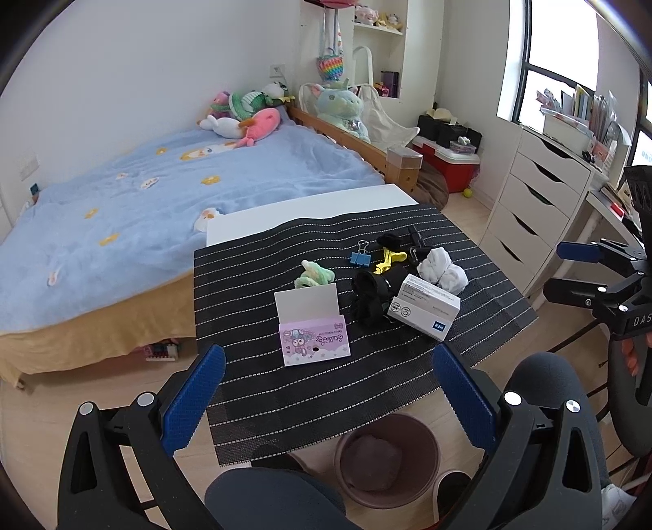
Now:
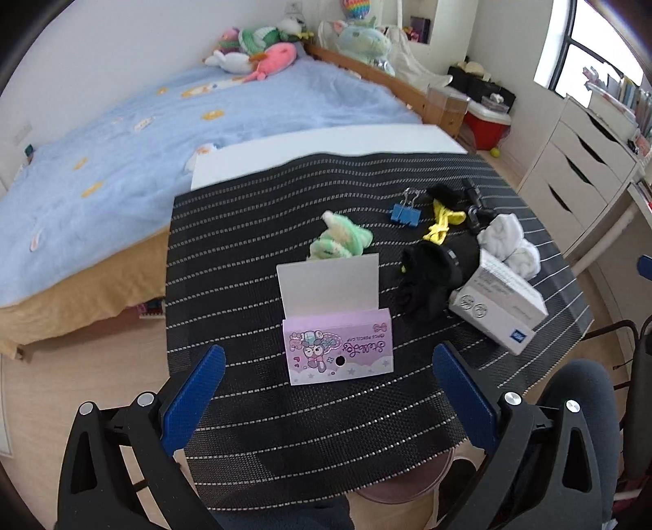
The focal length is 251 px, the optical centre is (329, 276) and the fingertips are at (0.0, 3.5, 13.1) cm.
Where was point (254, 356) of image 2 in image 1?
[258, 353]
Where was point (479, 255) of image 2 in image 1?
[406, 277]
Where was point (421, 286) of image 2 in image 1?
[362, 299]
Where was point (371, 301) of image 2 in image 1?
[333, 312]
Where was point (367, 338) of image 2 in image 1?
[331, 333]
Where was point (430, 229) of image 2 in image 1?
[377, 266]
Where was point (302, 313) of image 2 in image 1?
[291, 321]
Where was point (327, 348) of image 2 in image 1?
[306, 340]
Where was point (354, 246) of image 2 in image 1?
[321, 280]
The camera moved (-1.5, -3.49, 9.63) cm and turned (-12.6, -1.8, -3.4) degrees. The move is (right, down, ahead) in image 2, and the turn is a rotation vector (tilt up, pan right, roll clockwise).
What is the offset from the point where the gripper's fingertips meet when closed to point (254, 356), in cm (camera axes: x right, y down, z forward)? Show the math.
Match in image 1: (258, 353)
Lens distortion: small
Without the rotation = (258, 353) rotated by (12.6, 1.8, 3.4) degrees = (266, 291)
Shift in y = 291 - 356 = -65 px
Pixels from centre = 291 - 276 = 15 px
Depth = (focal length · move down - pixels from centre · move ahead) / shift = (251 · (-3.49) - 15 · 9.63) / (-65) = (-875.99 - 144.45) / (-65) = -1020.44 / (-65) = 15.7 cm
Right of the camera ≈ -5.0 cm
Down from the camera ≈ 5.4 cm
Offset = (right, down, depth) - fingertips = (-5.0, 5.4, 15.7) - (0.0, 3.5, 13.1) = (-5.0, 1.9, 2.6) cm
Is that point where the fingertips would close? no
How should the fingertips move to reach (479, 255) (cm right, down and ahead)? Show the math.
Match in image 1: (406, 277)
Lens distortion: too large to triangulate
Depth by eye ≈ 16.4 cm
Right of the camera ≈ 11.3 cm
Down from the camera ≈ -1.6 cm
Offset = (right, down, depth) - fingertips = (11.3, -1.6, 16.4) - (0.0, 3.5, 13.1) = (11.3, -5.1, 3.3) cm
Is that point where the fingertips would close? no
